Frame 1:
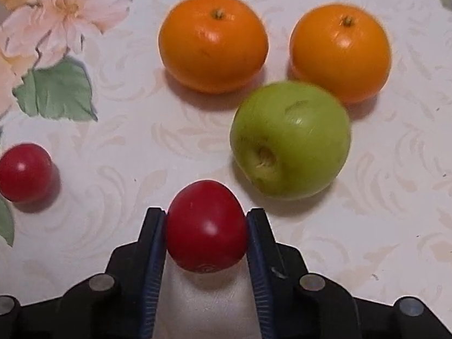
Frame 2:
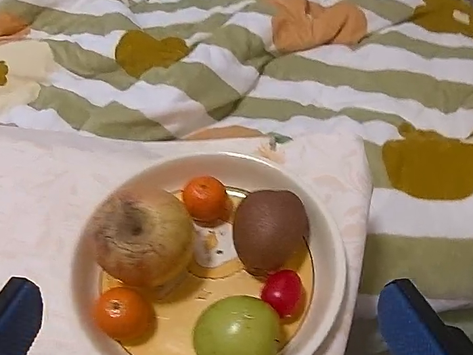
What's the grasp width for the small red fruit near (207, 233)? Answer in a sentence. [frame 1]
The span of the small red fruit near (207, 233) from edge to edge is 1.1 inches.
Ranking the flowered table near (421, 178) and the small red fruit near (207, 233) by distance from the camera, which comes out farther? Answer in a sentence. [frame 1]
Of the flowered table near (421, 178) and the small red fruit near (207, 233), the more distant from the viewpoint is the flowered table.
